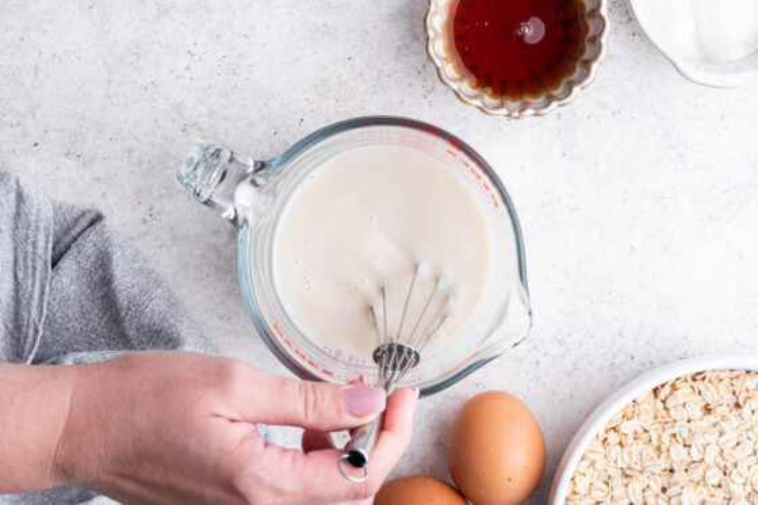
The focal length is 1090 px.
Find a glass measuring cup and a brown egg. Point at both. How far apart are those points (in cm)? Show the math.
Glass measuring cup: at (264, 211), depth ≈ 52.0 cm
Brown egg: at (418, 492), depth ≈ 54.2 cm
Offset across the image ≈ 15.7 cm
Depth offset = 54.2 - 52.0 = 2.2 cm
Straight-line distance = sqrt(offset across the image^2 + depth offset^2) = sqrt(15.7^2 + 2.2^2) = 15.9 cm
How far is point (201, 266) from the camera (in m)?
0.575
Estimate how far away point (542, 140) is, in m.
0.567
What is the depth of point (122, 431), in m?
0.455
